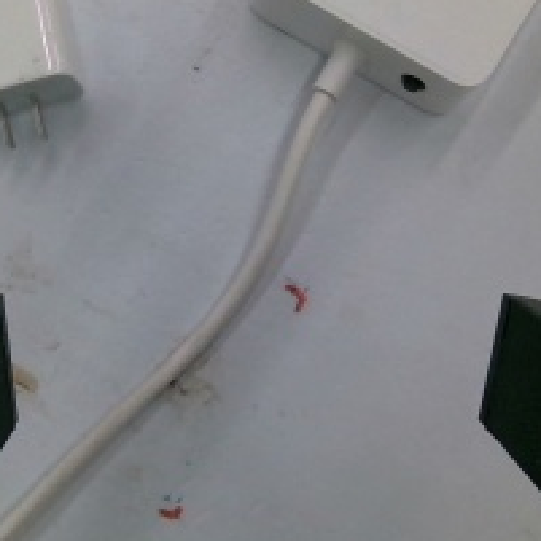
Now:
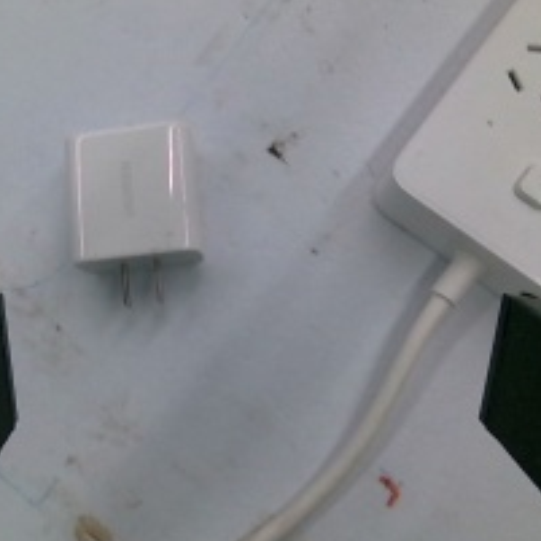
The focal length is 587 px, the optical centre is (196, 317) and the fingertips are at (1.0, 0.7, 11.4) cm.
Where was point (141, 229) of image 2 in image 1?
[6, 58]
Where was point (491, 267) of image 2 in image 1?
[371, 55]
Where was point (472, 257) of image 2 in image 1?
[351, 45]
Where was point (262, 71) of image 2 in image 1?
out of view
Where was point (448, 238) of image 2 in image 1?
[327, 30]
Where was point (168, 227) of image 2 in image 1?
[33, 52]
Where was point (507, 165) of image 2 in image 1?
out of view
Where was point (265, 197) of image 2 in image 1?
[139, 19]
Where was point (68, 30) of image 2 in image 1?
out of view
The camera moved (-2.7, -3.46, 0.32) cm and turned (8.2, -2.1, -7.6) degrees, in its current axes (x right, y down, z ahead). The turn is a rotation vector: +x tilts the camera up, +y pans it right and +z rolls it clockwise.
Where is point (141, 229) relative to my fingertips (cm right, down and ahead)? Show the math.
In image 1: (6, 58)
Lens distortion: small
Corrected for the turn = (6, 58) rotated by (-8.2, 2.1, 7.6) degrees = (67, 135)
Shift in y = 135 - 229 = -94 px
Pixels from centre = 135 - 317 = -182 px
Depth = (focal length * move down - pixels from centre * move ahead) / shift = (587 * (-3.46) - (-182) * 0.32) / (-94) = (-2031.02 - (-58.24)) / (-94) = -1972.78 / (-94) = 21.0 cm
Right of the camera = (x - centre x) * depth / focal length = (141 - 196) * 21.0 / 587 = -2.0 cm
Down from the camera = (y - centre y) * depth / focal length = (229 - 317) * 21.0 / 587 = -3.1 cm
Offset = (right, down, depth) - fingertips = (-2.0, -3.1, 21.0) - (1.0, 0.7, 11.4) = (-3.0, -3.8, 9.6) cm
Between the fingers? no
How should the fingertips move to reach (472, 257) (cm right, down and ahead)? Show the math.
In image 1: (351, 45)
Lens distortion: small
Corrected for the turn = (351, 45) rotated by (-8.2, 2.1, 7.6) degrees = (394, 162)
Shift in y = 162 - 257 = -95 px
Pixels from centre = 162 - 317 = -155 px
Depth = (focal length * move down - pixels from centre * move ahead) / shift = (587 * (-3.46) - (-155) * 0.32) / (-95) = (-2031.02 - (-49.6)) / (-95) = -1981.42 / (-95) = 20.9 cm
Right of the camera = (x - centre x) * depth / focal length = (472 - 196) * 20.9 / 587 = 9.8 cm
Down from the camera = (y - centre y) * depth / focal length = (257 - 317) * 20.9 / 587 = -2.1 cm
Offset = (right, down, depth) - fingertips = (9.8, -2.1, 20.9) - (1.0, 0.7, 11.4) = (8.8, -2.8, 9.5) cm
Between the fingers? no
